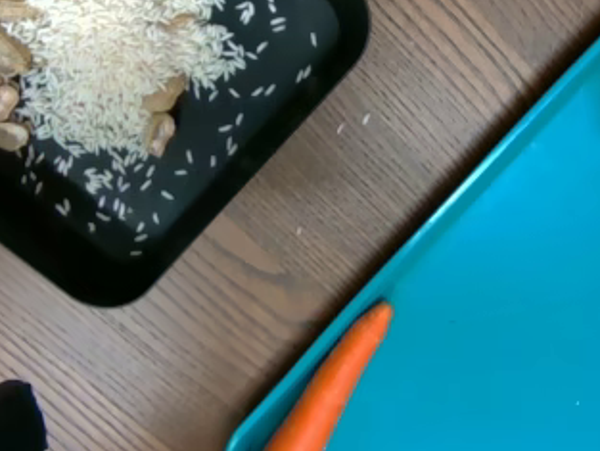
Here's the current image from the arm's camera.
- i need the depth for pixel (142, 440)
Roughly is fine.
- Roughly 36cm from the viewpoint.
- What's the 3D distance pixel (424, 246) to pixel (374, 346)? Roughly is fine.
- About 6cm apart.
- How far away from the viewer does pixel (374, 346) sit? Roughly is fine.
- About 33cm from the camera.
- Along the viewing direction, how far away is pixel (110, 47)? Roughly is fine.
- Approximately 29cm.
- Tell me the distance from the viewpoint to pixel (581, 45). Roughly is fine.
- Depth: 30cm.
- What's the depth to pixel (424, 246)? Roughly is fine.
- Depth: 32cm.
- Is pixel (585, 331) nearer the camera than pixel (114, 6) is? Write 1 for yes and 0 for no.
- 0
